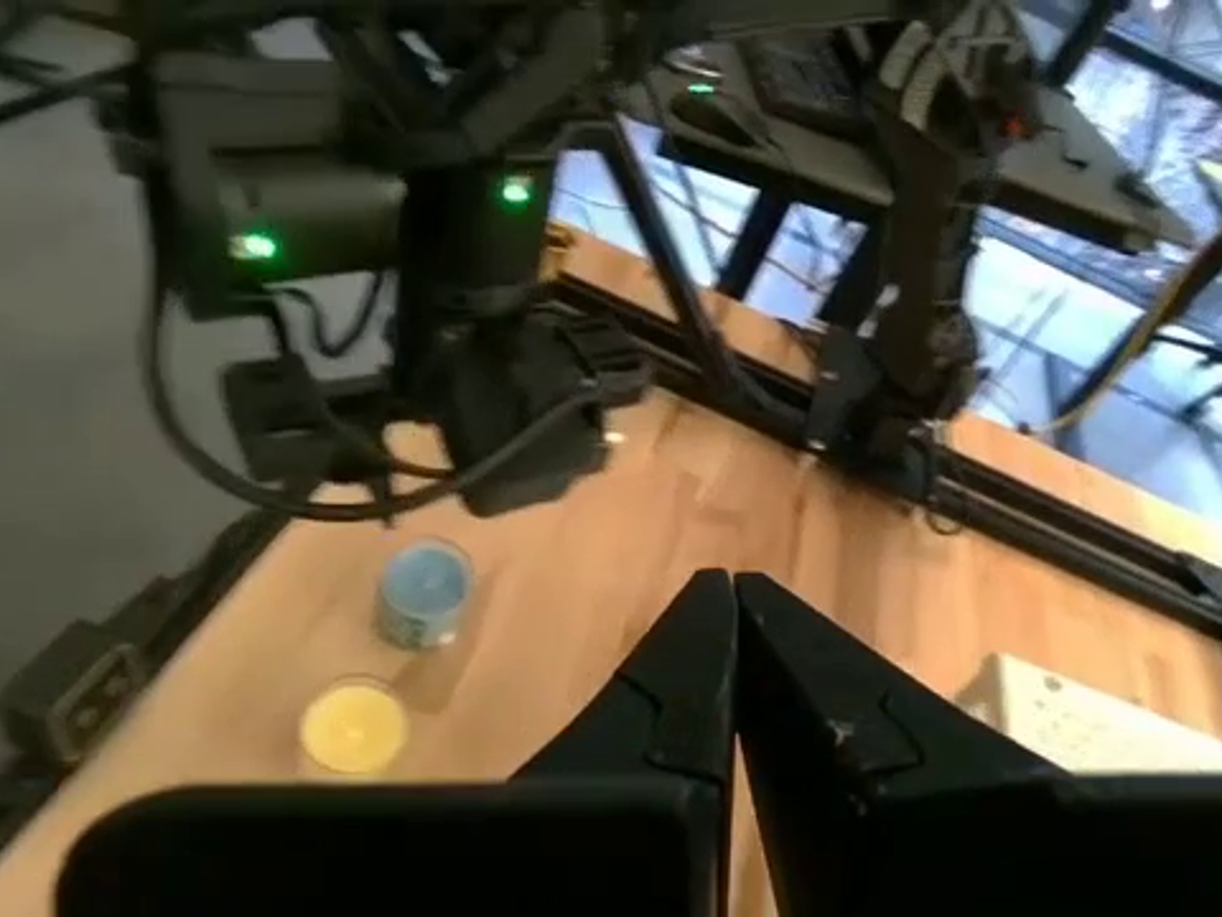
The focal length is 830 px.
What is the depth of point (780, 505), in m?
0.663
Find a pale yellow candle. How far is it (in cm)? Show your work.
Position in the image: (352, 727)
Edges: (301, 728), (406, 728)
Apparent size = 406 − 301 = 105 px
Actual size ≈ 4.7 cm
Distance from the camera = focal length × actual size ÷ apparent size = 830 × 4.7 ÷ 105 = 37.2 cm
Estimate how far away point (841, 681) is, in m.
0.073
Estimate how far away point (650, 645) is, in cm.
8.1
